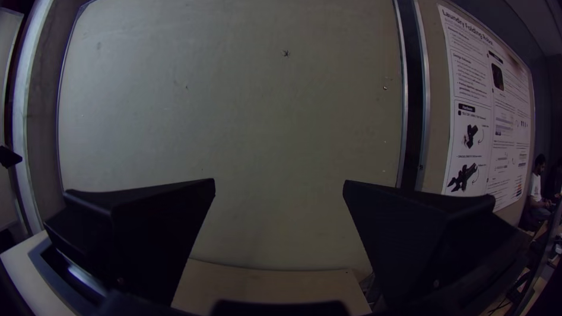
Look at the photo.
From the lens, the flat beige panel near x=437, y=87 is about 0.50 meters away.
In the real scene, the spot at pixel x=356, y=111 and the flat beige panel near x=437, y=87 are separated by 0.32 meters, point to point.
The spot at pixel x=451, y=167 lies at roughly 0.54 meters from the camera.
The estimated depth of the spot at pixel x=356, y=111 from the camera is 0.54 meters.
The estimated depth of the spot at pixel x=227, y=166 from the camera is 0.56 meters.
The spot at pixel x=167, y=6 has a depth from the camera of 0.48 meters.
